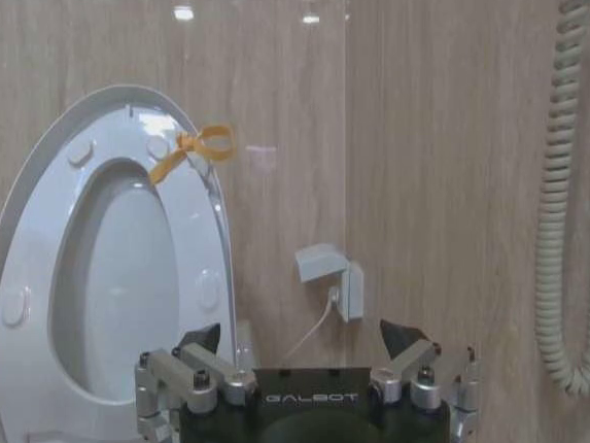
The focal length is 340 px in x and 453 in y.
Which of the raised lid near column 123, row 277 or point column 319, row 72 is the shorter distance from the camera? The raised lid near column 123, row 277 sits closer.
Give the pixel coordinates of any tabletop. I can't spot any tabletop.
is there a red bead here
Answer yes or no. no
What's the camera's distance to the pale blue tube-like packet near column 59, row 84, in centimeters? No pale blue tube-like packet in view, so I can't say.
